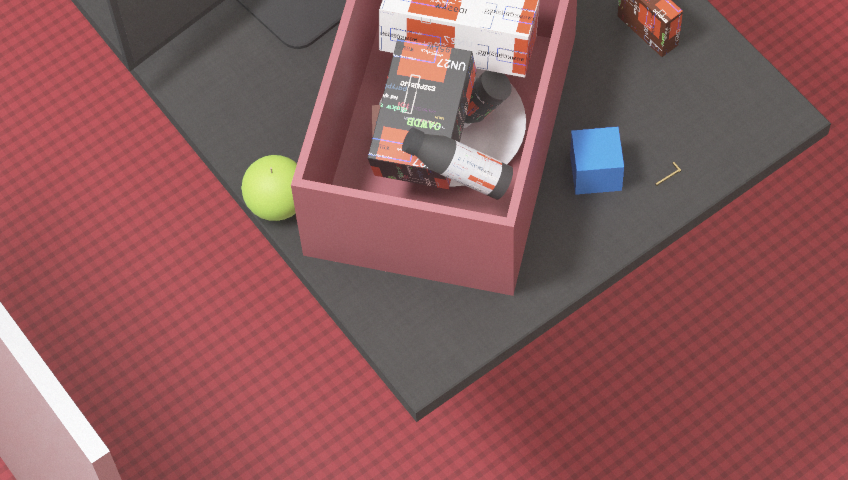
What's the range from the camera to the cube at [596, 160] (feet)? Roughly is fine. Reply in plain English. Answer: 8 feet from the camera.
